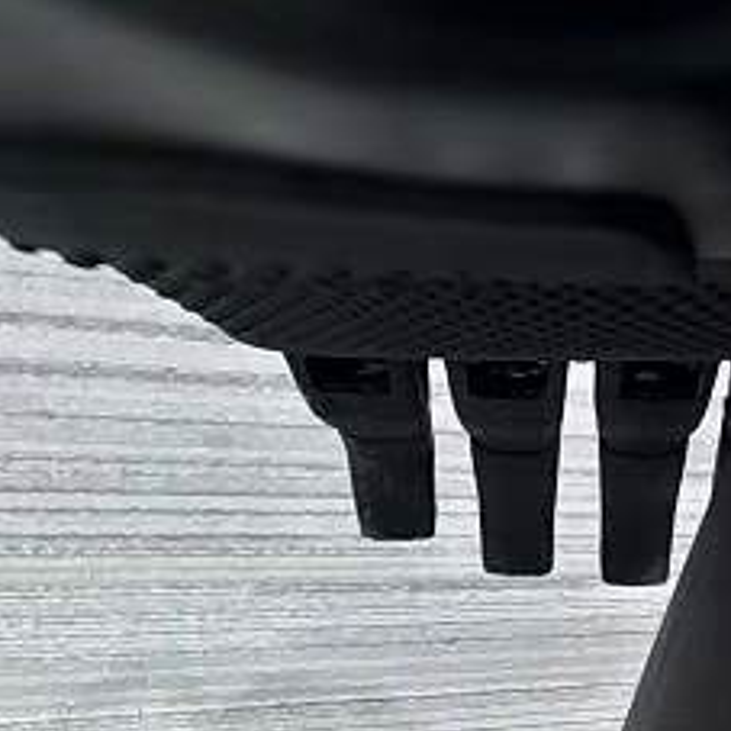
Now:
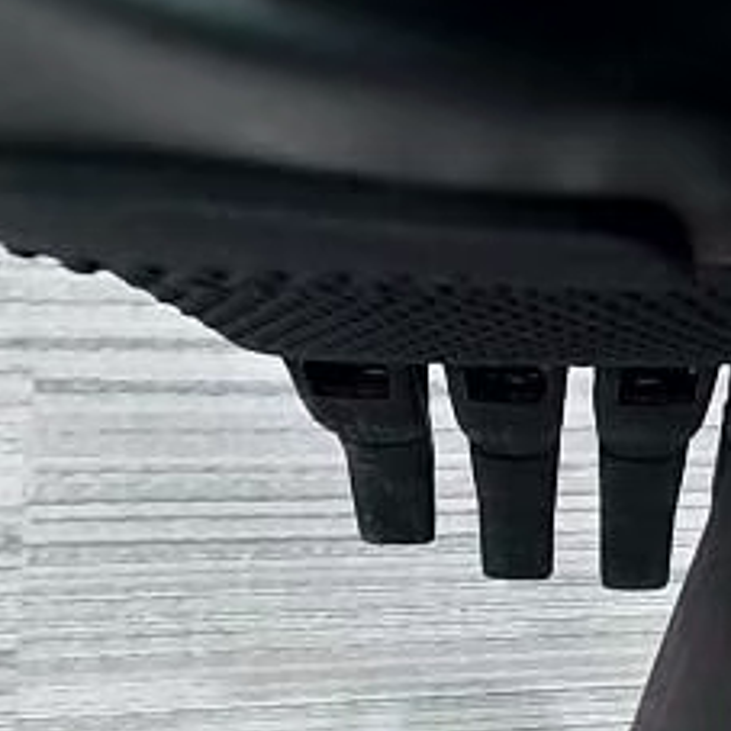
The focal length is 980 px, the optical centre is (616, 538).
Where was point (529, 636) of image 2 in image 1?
[277, 646]
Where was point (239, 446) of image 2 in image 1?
out of view
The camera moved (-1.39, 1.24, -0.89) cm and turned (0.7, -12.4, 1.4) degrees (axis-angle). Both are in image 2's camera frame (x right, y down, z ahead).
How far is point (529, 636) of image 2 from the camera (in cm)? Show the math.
Same point in image 1: (277, 646)
Lens distortion: small
With the camera's turn undone = (277, 646) rotated by (-0.7, 12.4, -1.4) degrees = (504, 658)
Disparity in x = 504 − 529 = -25 px
Pixels from centre = 504 − 616 = -112 px
Depth = (focal length × move right − pixels from centre × move ahead) ÷ disparity = (980 × (-1.39) − (-112) × (-0.89)) ÷ (-25) = (-1362.2 − 99.68) ÷ (-25) = -1461.88 ÷ (-25) = 58.5 cm
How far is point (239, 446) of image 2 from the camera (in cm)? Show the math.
Same point in image 1: out of view, so can't triangulate
Depth by eye ≈ 60.5 cm
